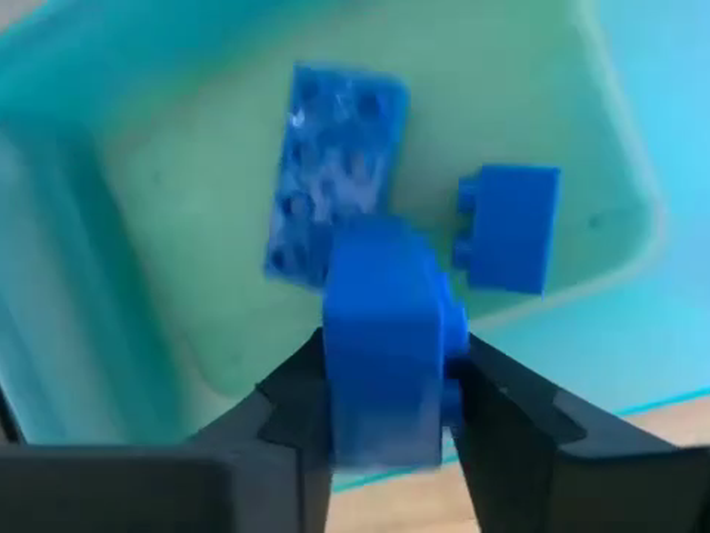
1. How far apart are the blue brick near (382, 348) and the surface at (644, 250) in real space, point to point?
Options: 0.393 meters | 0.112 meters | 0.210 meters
0.112 meters
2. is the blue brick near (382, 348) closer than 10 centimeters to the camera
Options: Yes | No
Yes
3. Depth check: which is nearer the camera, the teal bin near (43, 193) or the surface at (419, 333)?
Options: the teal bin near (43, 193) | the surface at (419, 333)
the surface at (419, 333)
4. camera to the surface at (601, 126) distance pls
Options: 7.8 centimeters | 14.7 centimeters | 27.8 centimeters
14.7 centimeters
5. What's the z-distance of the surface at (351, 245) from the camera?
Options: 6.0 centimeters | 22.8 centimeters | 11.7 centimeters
11.7 centimeters
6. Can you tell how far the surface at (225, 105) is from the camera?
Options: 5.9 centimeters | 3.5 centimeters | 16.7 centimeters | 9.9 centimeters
16.7 centimeters
